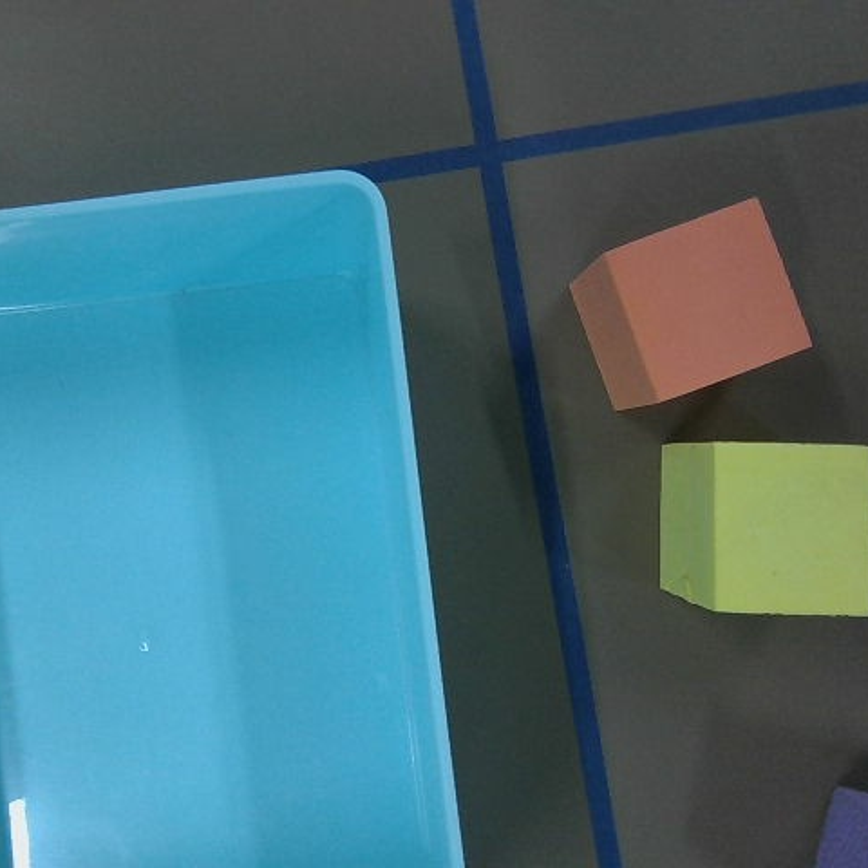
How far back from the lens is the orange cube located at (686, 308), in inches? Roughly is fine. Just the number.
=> 13
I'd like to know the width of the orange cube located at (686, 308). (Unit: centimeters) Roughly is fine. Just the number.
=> 8
